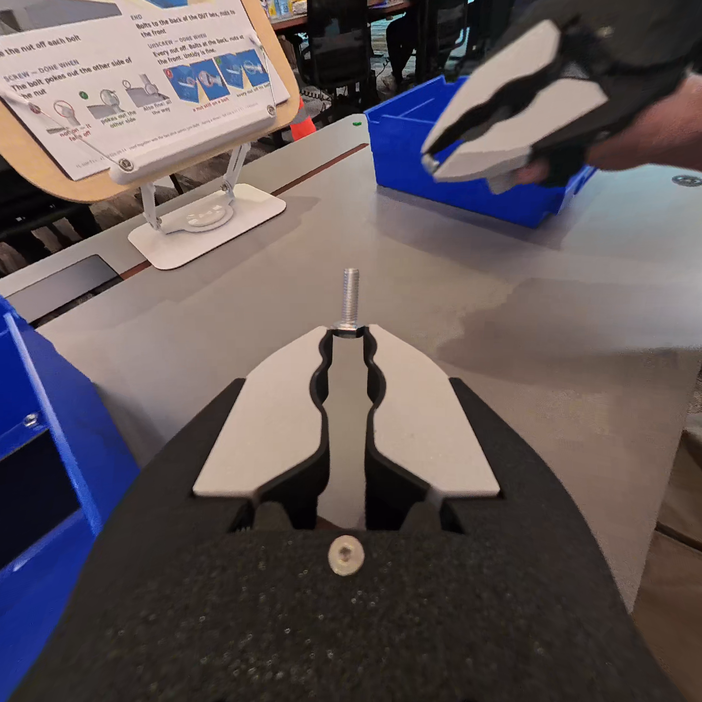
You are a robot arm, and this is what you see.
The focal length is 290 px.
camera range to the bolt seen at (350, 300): 130 mm
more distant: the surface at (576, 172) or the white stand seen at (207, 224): The white stand seen at (207, 224)
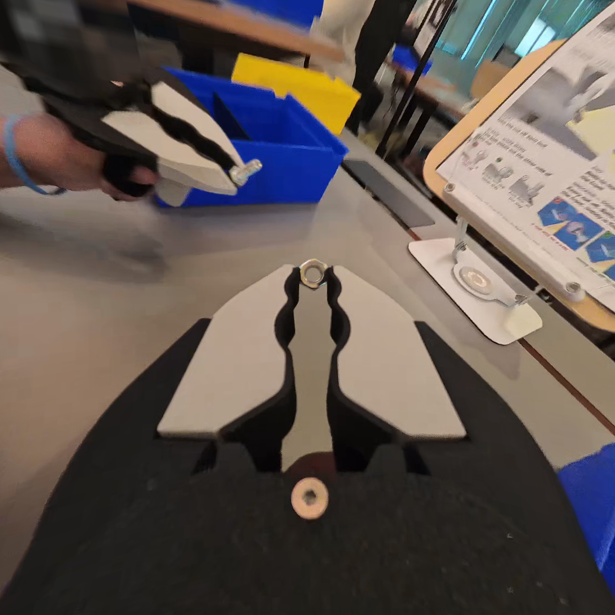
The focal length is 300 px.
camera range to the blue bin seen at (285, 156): 407 mm
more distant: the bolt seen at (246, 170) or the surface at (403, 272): The surface at (403, 272)
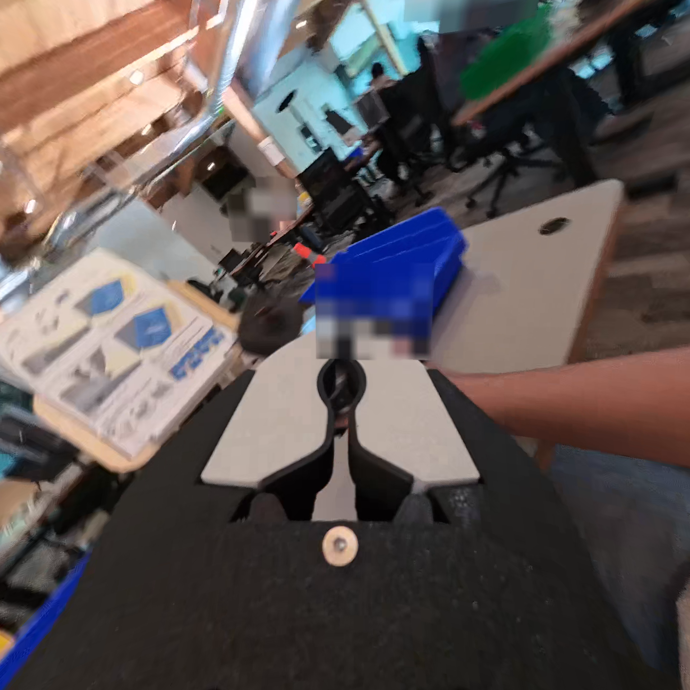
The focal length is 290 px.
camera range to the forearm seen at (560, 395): 193 mm
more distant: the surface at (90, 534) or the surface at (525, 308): The surface at (90, 534)
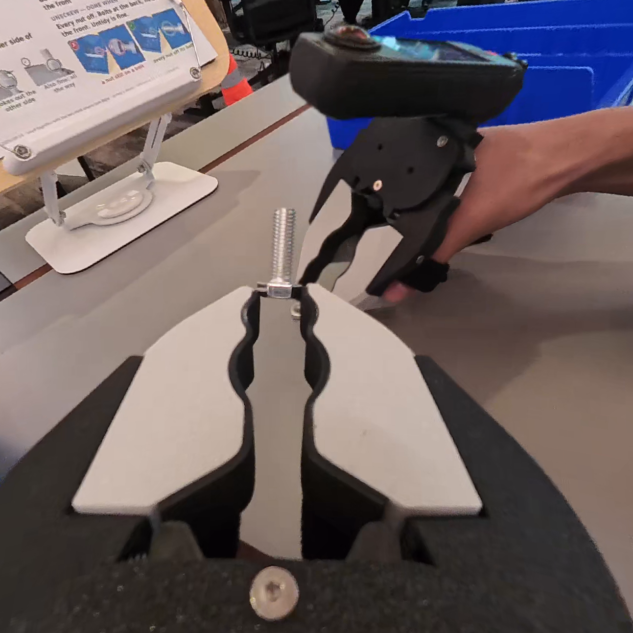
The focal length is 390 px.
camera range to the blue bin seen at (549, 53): 495 mm
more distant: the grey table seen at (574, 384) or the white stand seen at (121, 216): The white stand
